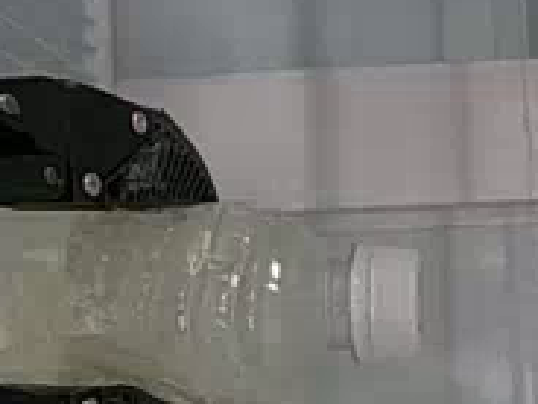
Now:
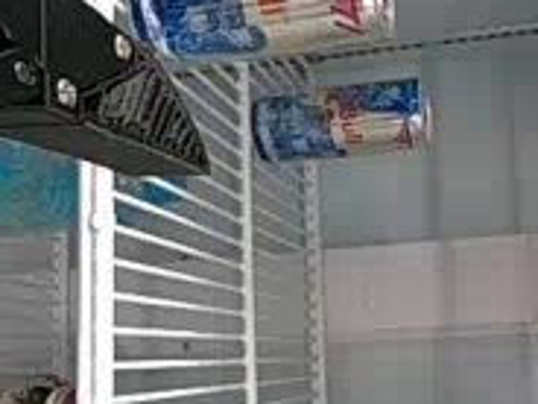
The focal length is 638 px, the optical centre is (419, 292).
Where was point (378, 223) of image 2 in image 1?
[214, 43]
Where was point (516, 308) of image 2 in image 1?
[434, 183]
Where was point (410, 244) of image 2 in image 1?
[264, 74]
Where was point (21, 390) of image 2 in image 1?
out of view
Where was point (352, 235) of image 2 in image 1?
[169, 61]
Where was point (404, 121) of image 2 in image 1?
out of view
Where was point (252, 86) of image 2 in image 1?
out of view
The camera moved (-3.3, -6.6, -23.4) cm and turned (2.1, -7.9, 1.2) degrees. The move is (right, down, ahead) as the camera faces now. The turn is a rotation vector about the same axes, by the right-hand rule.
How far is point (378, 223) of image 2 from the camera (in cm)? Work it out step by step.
In image 1: (214, 43)
Lens distortion: small
Without the rotation = (214, 43) rotated by (-2.1, 7.9, -1.2) degrees = (305, 81)
Shift in y = 81 − 223 = -142 px
Pixels from centre = 81 − 292 = -211 px
Depth = (focal length × move down − pixels from centre × move ahead) / shift = (638 × (-6.6) − (-211) × (-23.4)) / (-142) = (-4210.8 − 4937.4) / (-142) = -9148.2 / (-142) = 64.4 cm
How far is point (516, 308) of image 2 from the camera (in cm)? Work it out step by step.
In image 1: (434, 183)
Lens distortion: small
Without the rotation = (434, 183) rotated by (-2.1, 7.9, -1.2) degrees = (520, 205)
Shift in y = 205 − 308 = -103 px
Pixels from centre = 205 − 292 = -87 px
Depth = (focal length × move down − pixels from centre × move ahead) / shift = (638 × (-6.6) − (-87) × (-23.4)) / (-103) = (-4210.8 − 2035.8) / (-103) = -6246.6 / (-103) = 60.6 cm
